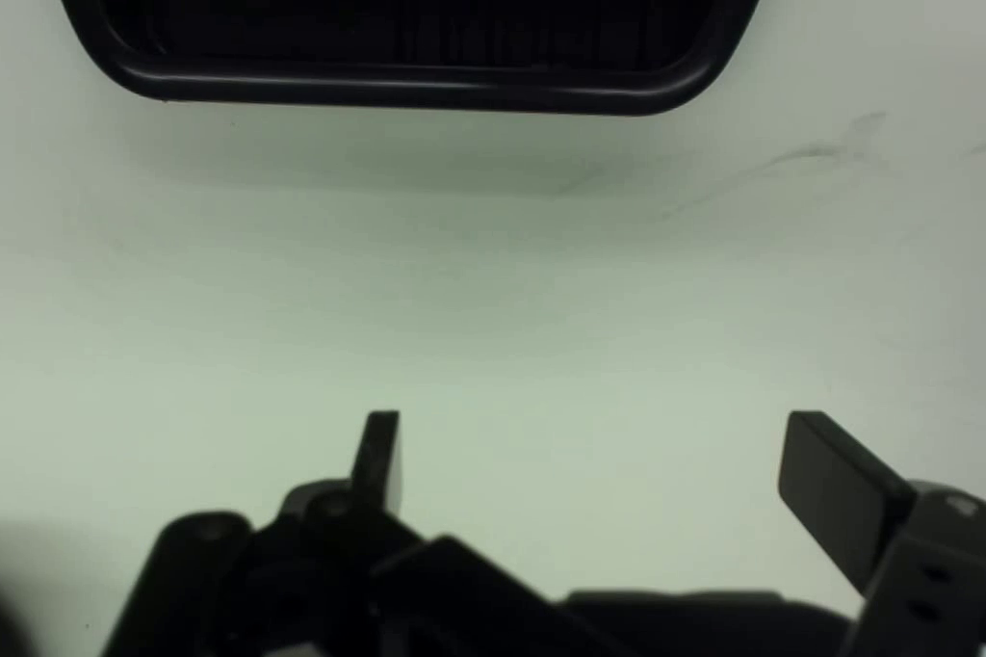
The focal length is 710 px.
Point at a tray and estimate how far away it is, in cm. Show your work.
Location: (408, 86)
Endpoints: (90, 58), (731, 58)
Apparent size = 731 − 90 = 641 px
Actual size ≈ 22.9 cm
Distance = focal length × actual size / apparent size = 710 × 22.9 / 641 = 25.4 cm
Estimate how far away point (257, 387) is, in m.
0.306
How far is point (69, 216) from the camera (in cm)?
29.6
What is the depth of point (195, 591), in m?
0.095
